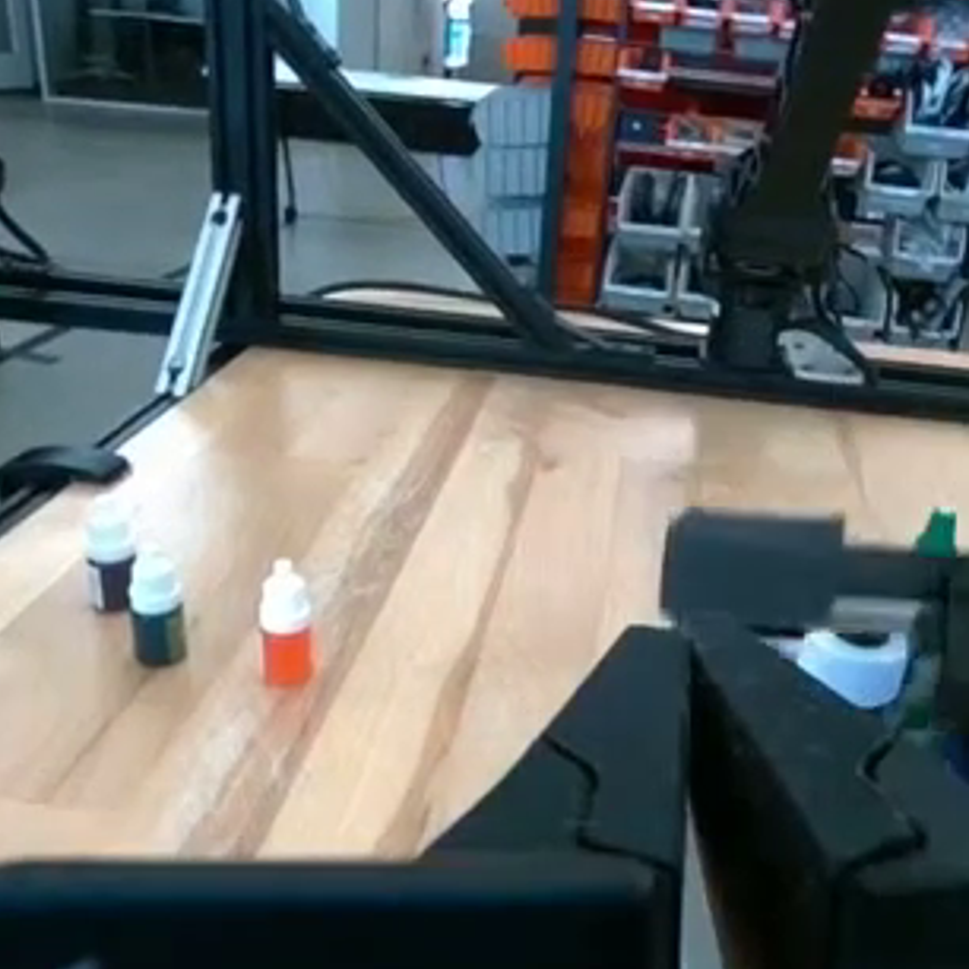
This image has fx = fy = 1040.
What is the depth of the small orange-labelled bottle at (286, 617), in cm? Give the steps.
Physical span ≈ 4.6 cm
Opposite edges: (286, 562), (286, 685)
Span in the image = 685 - 562 = 123 px
Depth = focal length · physical span / span in the image = 1040 · 4.6 / 123 = 38.9 cm
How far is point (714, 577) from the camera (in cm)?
19.2
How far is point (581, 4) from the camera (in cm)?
233.8
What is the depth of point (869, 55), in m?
0.540
